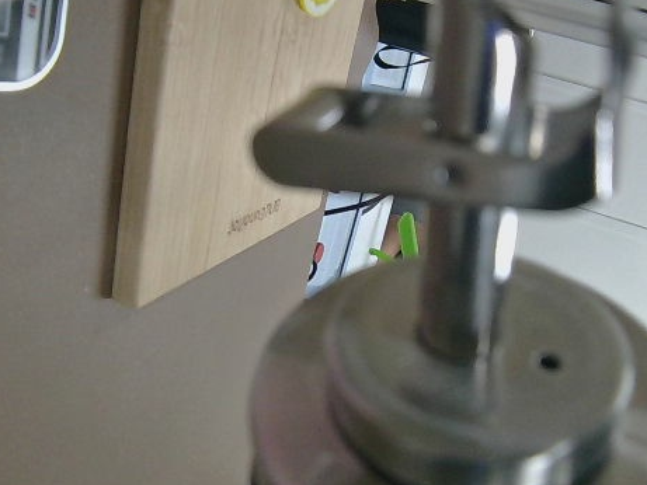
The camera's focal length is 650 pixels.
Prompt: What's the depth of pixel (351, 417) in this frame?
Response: Around 13.2 cm.

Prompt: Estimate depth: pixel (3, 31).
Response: Roughly 21.2 cm from the viewpoint.

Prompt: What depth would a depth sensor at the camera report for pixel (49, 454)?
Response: Close to 35.1 cm.

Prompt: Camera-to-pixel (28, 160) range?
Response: That's 26.8 cm.

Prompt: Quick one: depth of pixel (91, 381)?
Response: It's roughly 36.3 cm from the lens.

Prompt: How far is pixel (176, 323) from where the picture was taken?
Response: 43.0 cm or so.

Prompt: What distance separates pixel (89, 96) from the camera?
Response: I'd estimate 28.7 cm.

